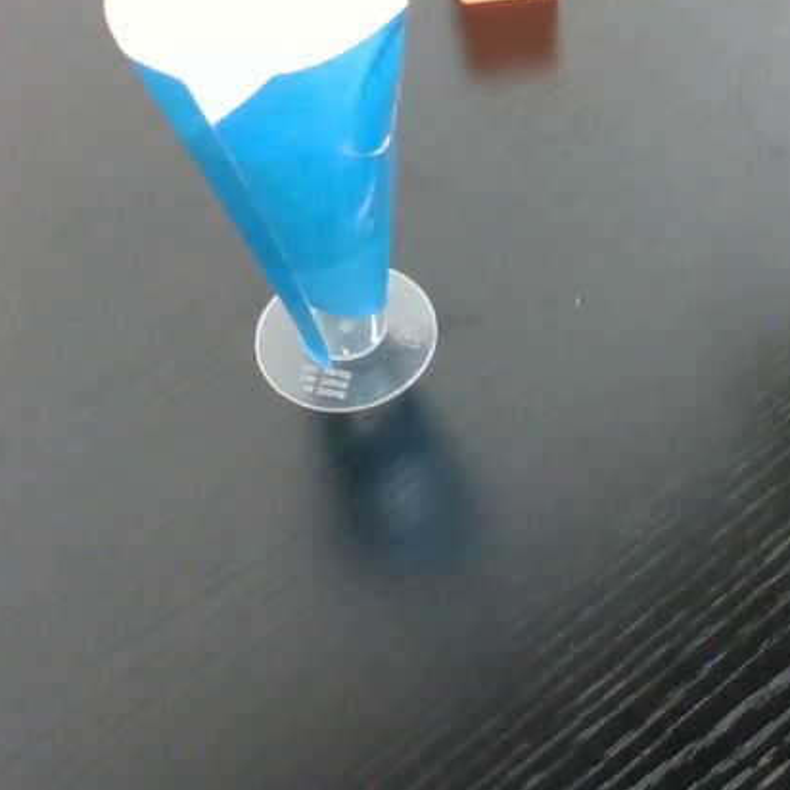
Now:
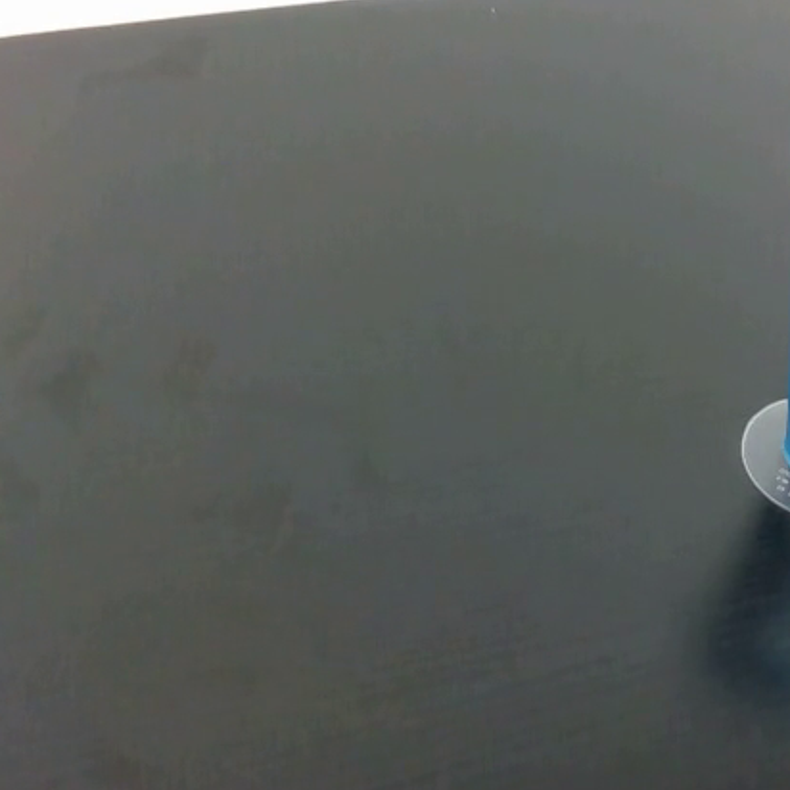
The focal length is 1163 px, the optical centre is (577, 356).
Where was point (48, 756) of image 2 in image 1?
out of view
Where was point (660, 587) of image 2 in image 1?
[189, 557]
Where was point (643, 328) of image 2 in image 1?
[112, 239]
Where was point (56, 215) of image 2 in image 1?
out of view
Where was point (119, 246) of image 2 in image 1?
out of view
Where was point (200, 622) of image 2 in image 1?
out of view
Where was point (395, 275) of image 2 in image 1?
out of view
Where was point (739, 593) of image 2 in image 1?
[282, 530]
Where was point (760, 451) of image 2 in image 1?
[277, 350]
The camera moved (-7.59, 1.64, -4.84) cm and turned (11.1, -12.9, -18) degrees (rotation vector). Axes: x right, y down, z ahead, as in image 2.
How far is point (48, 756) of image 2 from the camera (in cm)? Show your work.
In image 1: out of view, so can't triangulate
Depth ≈ 30.6 cm
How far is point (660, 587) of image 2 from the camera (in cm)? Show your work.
In image 1: (189, 557)
Lens distortion: small
Corrected for the turn = (189, 557) rotated by (-11.1, 12.9, 18) degrees = (374, 688)
Disparity in x = 374 - 660 = -286 px
Pixels from centre = 374 - 577 = -203 px
Depth = (focal length · move right - pixels from centre · move ahead) / disparity = (1163 · (-7.59) - (-203) · (-4.84)) / (-286) = (-8827.17 - 982.52) / (-286) = -9809.69 / (-286) = 34.3 cm
